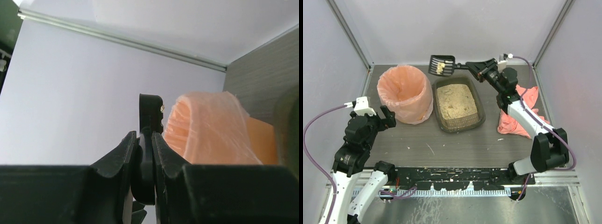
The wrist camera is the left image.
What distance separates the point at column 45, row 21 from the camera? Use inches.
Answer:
It's 30.6 inches away.
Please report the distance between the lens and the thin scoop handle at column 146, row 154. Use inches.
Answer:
About 4.4 inches.
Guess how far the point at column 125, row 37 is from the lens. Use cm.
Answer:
I'd say 80.5 centimeters.
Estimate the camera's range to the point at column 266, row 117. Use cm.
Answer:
About 50.3 centimeters.
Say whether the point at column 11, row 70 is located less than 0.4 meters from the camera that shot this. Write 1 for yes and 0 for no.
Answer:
0
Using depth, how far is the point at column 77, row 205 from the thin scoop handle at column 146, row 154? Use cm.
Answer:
Straight line: 8.2 centimeters.
